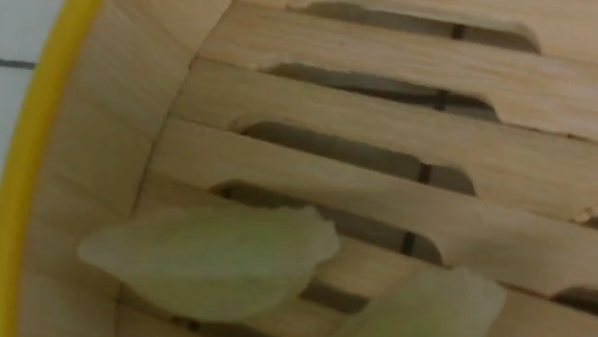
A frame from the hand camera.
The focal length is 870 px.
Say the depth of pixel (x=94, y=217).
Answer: 164 millimeters.
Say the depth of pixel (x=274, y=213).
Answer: 159 millimeters.
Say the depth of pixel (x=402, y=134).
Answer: 162 millimeters.
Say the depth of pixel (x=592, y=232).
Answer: 144 millimeters.
